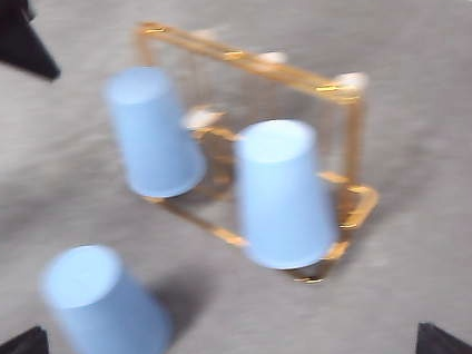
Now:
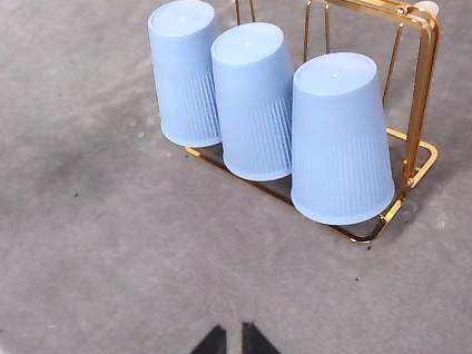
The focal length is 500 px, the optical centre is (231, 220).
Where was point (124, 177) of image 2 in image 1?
[87, 224]
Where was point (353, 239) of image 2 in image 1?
[303, 279]
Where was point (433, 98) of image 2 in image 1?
[368, 146]
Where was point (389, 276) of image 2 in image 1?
[334, 312]
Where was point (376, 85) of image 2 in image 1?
[316, 150]
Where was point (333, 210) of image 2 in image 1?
[281, 257]
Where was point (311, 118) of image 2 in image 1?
[260, 179]
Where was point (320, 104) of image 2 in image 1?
[267, 167]
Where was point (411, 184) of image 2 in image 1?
[351, 227]
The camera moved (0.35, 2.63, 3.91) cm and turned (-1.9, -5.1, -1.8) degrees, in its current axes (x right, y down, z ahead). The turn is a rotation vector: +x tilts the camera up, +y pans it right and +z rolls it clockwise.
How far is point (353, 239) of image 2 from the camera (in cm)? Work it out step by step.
Match in image 1: (303, 279)
Lens distortion: small
With the camera's turn undone = (303, 279) rotated by (1.9, 5.1, 1.8) degrees = (347, 266)
Disparity in y = 266 - 239 = 27 px
Pixels from centre = 266 - 220 = 46 px
Depth = (focal length × move down - pixels from centre × move ahead) / disparity = (500 × 2.63 - 46 × 3.91) / 27 = (1315 - 179.86) / 27 = 1135.14 / 27 = 42.0 cm
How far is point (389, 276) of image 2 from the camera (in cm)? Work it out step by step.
Match in image 1: (334, 312)
Lens distortion: small
With the camera's turn undone = (334, 312) rotated by (1.9, 5.1, 1.8) degrees = (378, 301)
Disparity in y = 301 - 276 = 25 px
Pixels from centre = 301 - 220 = 81 px
Depth = (focal length × move down - pixels from centre × move ahead) / disparity = (500 × 2.63 - 81 × 3.91) / 25 = (1315 - 316.71) / 25 = 998.29 / 25 = 39.9 cm
